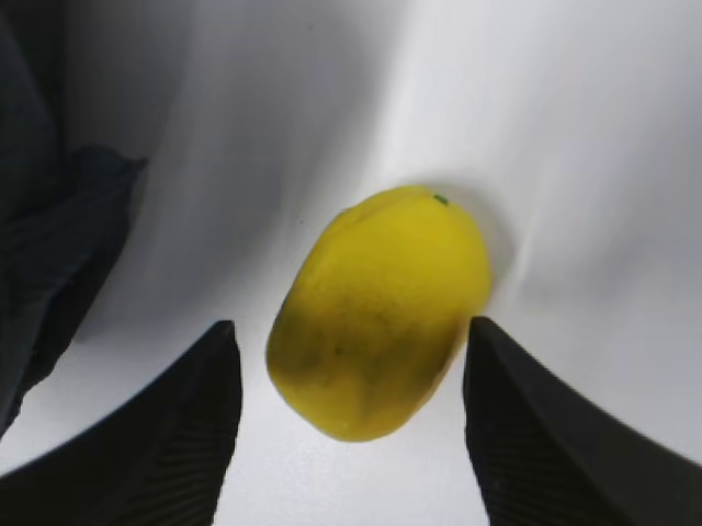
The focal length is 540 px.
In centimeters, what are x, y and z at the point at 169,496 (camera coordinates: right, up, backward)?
(-2.6, -3.7, -7.8)

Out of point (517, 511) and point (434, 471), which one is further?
point (434, 471)

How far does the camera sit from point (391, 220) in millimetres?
124

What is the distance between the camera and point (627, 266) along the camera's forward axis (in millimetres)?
143

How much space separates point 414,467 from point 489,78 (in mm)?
121

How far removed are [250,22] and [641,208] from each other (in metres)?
0.124

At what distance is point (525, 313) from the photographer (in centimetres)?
15.3

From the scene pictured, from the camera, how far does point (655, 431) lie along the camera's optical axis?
5.79 inches

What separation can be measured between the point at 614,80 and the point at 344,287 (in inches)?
3.40

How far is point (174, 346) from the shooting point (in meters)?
0.197

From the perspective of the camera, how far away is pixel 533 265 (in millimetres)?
150

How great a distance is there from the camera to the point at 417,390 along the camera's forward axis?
12.6 centimetres

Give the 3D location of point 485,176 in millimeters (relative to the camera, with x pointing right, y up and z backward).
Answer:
(37, 19, -151)

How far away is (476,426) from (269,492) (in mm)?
114

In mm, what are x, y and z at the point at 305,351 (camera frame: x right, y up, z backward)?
(-11, -25, -125)

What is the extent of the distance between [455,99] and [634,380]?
0.091m

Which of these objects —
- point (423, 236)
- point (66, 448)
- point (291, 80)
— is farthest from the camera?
point (291, 80)

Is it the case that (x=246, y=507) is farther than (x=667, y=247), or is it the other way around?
(x=246, y=507)

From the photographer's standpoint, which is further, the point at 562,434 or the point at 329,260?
the point at 329,260

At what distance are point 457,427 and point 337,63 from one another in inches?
4.57

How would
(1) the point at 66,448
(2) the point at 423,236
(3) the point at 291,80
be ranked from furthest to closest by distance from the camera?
(3) the point at 291,80 → (2) the point at 423,236 → (1) the point at 66,448

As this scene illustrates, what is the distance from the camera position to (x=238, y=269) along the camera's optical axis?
182 millimetres

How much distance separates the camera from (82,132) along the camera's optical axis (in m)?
0.193
